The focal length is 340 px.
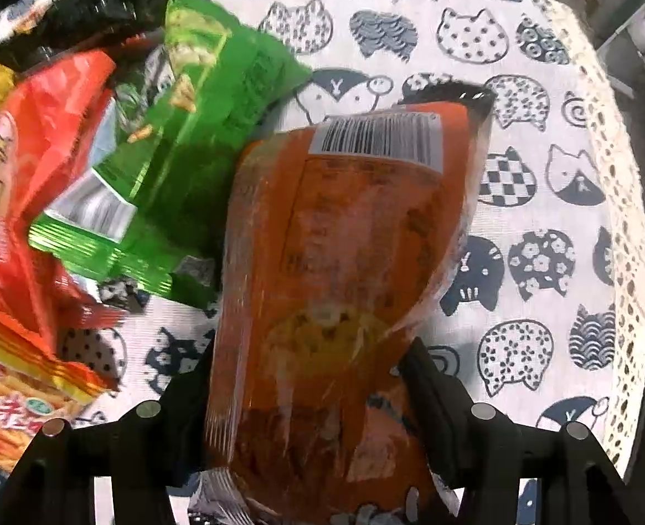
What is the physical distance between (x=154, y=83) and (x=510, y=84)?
195 mm

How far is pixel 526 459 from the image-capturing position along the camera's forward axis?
0.06m

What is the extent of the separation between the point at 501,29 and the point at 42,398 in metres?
0.29

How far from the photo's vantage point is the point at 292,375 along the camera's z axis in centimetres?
7.9

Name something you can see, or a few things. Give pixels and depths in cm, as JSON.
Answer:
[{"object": "orange bag", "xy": [336, 288], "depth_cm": 8.3}, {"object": "green bag", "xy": [198, 166], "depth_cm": 10.5}]

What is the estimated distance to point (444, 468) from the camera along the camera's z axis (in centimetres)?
6.5

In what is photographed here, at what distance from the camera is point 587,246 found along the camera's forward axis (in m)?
0.14

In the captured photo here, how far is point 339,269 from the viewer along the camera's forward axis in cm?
8.4

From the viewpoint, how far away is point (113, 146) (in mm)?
127

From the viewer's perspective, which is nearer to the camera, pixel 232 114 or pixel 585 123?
pixel 232 114

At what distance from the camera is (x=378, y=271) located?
0.275 feet

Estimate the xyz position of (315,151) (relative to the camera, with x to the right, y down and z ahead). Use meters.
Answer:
(-0.002, -0.030, 0.089)

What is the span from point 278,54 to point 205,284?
0.327 feet

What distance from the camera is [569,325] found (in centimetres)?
13.8

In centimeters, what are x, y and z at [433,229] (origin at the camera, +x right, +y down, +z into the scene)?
(2.8, -0.8, 8.3)

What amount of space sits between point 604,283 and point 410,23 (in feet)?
0.59

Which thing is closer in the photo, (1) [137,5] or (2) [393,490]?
(2) [393,490]

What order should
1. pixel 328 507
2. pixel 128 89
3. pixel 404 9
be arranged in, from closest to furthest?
pixel 328 507 < pixel 128 89 < pixel 404 9
